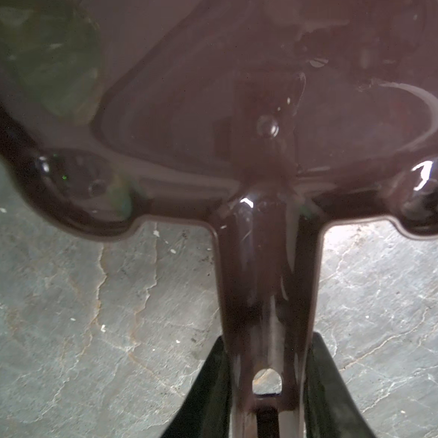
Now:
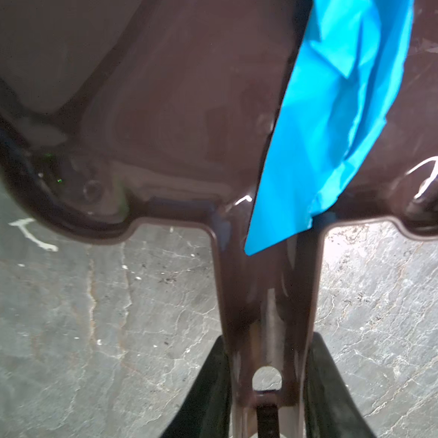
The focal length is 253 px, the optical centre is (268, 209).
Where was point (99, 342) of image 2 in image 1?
[103, 327]
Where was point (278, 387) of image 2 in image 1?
on the gripper
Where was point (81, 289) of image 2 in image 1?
[88, 256]
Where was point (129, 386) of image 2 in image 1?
[134, 385]
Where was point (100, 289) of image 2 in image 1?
[115, 259]
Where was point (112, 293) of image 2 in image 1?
[131, 267]
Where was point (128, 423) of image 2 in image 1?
[125, 425]
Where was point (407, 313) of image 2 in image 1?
out of view
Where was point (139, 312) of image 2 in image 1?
[165, 297]
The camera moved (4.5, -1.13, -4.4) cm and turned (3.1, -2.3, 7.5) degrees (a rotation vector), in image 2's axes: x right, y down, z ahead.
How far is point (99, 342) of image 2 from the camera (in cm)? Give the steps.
Match in image 1: (103, 327)
Lens distortion: small, but non-square pixels can throw off triangulation
Depth: about 17.0 cm
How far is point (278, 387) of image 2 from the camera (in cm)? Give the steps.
Match in image 1: it moves with the camera, so can't triangulate
Depth: about 6.7 cm
